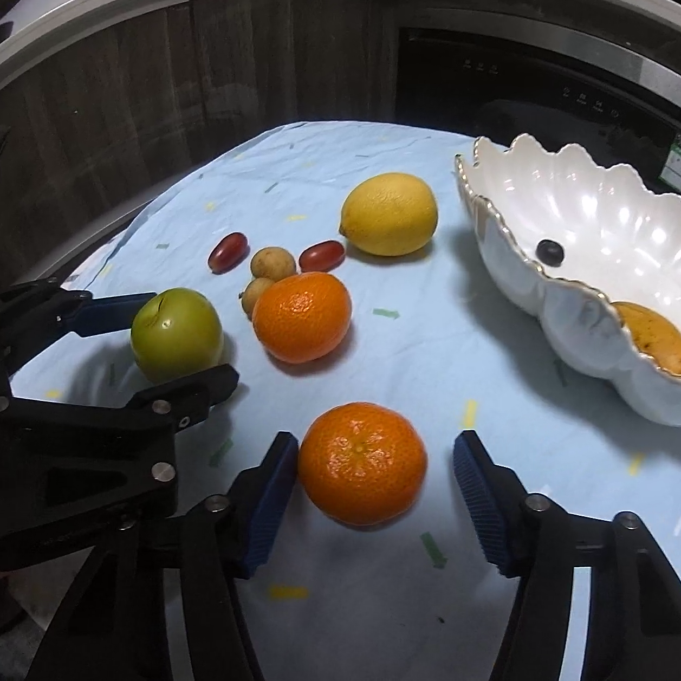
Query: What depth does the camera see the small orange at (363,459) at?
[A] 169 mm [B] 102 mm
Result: B
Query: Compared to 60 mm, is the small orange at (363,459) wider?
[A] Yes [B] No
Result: B
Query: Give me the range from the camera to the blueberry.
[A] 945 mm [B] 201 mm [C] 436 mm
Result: B
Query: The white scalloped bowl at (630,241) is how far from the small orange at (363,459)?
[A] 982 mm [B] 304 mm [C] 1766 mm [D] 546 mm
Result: B
